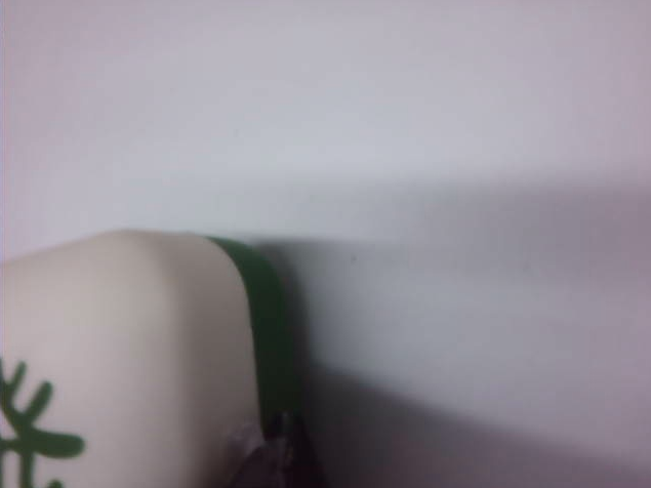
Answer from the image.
**What is the true 3D distance from the point at (512, 372) to the point at (188, 95)?**
13.8 centimetres

**Tell me the distance from the camera to the point at (512, 372).**
11.4 centimetres

**From the camera, how far is the point at (534, 108)?**
11.6 centimetres

**does the point at (488, 206) exceed 20 centimetres in distance from the camera**
No

**Estimate how far from the lens the point at (188, 95) is.**
16.9 centimetres

**What is the distance between the camera and the point at (423, 305)?**
12.5 centimetres

**Tell me the distance between the point at (488, 206) and the point at (534, 108).**
2.7 centimetres

**Depth reading at the point at (164, 100)?**
17.4 centimetres

